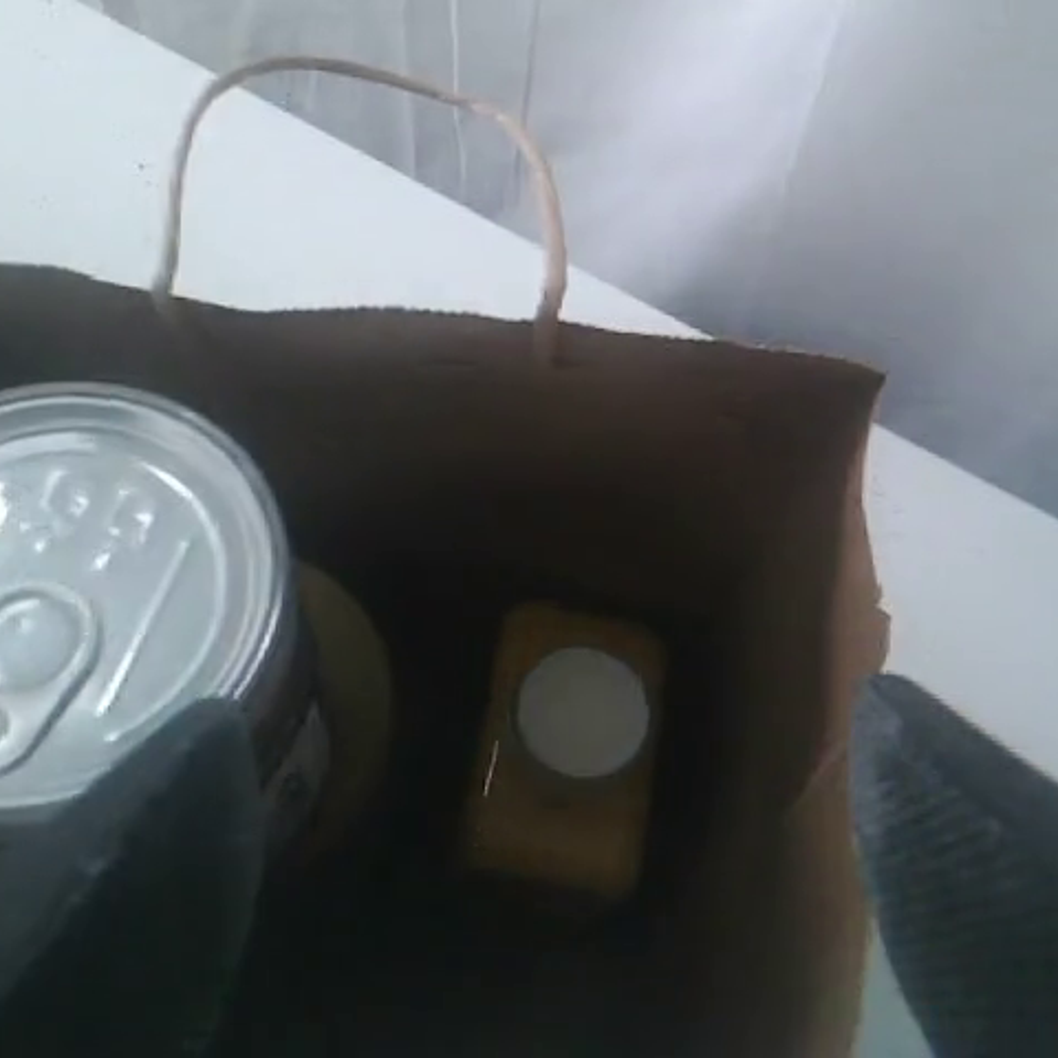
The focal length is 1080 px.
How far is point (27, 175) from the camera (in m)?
0.575
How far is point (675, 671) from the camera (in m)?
0.327
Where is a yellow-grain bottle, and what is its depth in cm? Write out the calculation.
Pixel: (545, 827)
Endpoints: (544, 883), (596, 617)
Size in the image = √((596 - 544)² + (883 - 617)²) = 271 px
Real size ≈ 7.4 cm
Depth = focal length × real size / size in the image = 1080 × 7.4 / 271 = 29.5 cm
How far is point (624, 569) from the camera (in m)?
0.305
